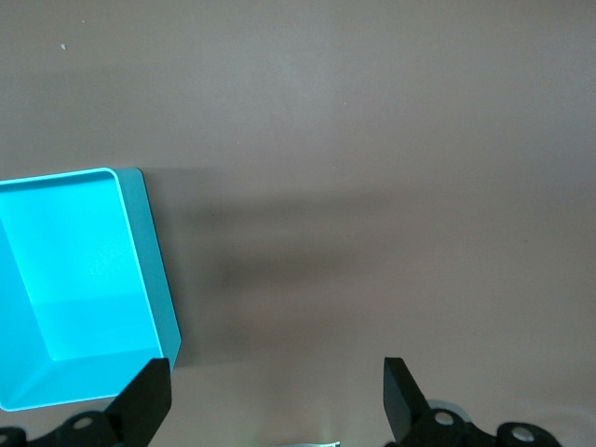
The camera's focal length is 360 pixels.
Input: In three-dimensional space, how far apart are the surface at 227,69 and the surface at 301,390 (cm)? No need to be exact.
Output: 54 centimetres
Input: Which sits further from the lens, the surface at 130,162 or the surface at 263,389?
Output: the surface at 263,389
Input: How far off is the surface at 331,217 from the surface at 263,389 (cm)? No need to be exact.
Output: 33 centimetres
